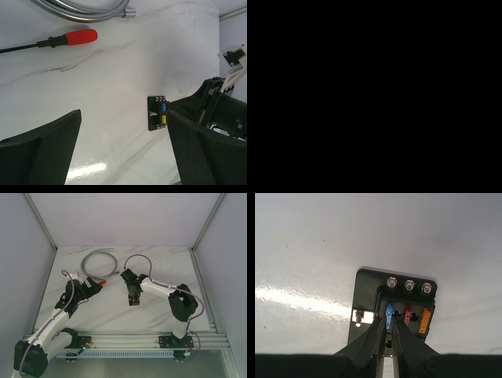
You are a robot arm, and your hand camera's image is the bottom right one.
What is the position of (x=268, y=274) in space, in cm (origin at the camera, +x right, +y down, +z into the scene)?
(-9.3, -0.9, 18.2)

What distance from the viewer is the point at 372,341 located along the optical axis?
9.3cm

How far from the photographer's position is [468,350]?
207mm

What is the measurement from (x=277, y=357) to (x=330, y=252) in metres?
0.146

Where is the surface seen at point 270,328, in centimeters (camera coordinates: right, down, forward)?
(-10.2, 4.1, 20.1)

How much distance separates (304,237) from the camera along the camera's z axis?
17.0cm

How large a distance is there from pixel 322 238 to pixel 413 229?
0.072m

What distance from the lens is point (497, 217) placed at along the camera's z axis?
15.9 centimetres

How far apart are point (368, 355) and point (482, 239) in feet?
0.462

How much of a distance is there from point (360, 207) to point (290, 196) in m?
0.051

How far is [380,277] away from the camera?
0.176 m

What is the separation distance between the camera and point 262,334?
20.4 cm

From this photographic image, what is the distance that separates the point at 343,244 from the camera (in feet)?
0.560

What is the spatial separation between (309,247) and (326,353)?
4.22 inches

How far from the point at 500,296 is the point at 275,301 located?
20.5 cm

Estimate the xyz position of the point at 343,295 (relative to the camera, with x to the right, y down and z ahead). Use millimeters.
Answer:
(-31, 9, 187)

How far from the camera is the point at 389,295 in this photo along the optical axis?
0.557ft

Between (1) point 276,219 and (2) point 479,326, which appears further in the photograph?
(2) point 479,326

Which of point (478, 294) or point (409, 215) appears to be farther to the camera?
point (478, 294)

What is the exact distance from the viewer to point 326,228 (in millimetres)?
166

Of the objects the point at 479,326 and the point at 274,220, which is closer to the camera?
the point at 274,220
